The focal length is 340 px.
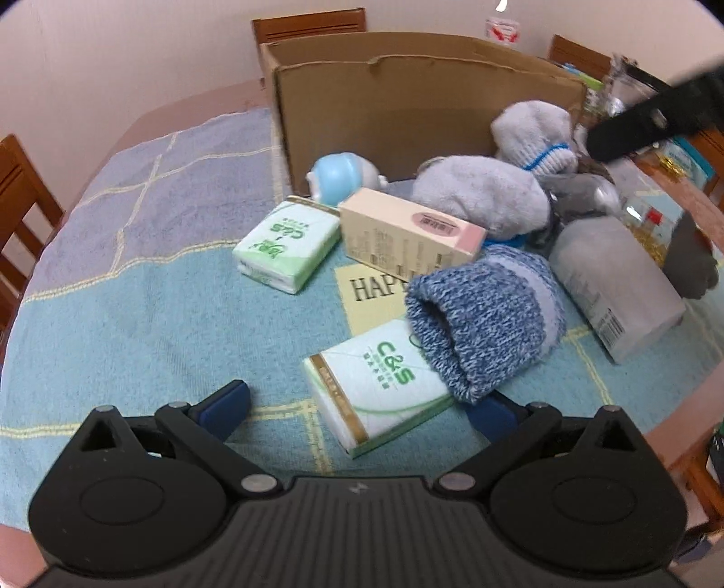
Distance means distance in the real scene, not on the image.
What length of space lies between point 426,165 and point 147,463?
7.65 inches

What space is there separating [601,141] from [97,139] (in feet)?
4.738

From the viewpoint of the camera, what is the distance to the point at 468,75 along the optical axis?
0.637 ft

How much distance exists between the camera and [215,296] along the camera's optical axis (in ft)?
0.624

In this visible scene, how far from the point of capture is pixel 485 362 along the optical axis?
4.55 inches

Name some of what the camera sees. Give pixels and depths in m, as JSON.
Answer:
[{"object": "blue round toy", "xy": [337, 177], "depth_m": 0.206}, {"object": "blue knit sock", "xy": [480, 326], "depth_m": 0.118}, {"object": "blue-green checked cloth", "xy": [136, 281], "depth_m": 0.200}, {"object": "grey bottle", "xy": [620, 281], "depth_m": 0.146}, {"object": "cream carton", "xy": [407, 231], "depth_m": 0.165}]

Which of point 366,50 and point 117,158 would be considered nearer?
point 366,50

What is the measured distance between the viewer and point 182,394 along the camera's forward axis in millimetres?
149

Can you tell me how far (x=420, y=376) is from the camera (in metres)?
0.129

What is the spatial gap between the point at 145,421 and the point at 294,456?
0.068 meters

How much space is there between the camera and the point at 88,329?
175 millimetres

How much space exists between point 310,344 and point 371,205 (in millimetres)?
81

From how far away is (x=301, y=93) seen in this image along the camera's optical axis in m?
0.185

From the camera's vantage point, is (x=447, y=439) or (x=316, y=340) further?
(x=316, y=340)

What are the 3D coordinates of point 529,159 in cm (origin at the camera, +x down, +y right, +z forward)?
(-11.1, 13.1, 21.8)

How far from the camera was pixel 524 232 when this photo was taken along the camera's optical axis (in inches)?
6.96

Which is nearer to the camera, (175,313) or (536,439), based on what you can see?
(536,439)

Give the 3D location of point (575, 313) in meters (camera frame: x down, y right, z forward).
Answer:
(0.006, 0.133, 0.177)
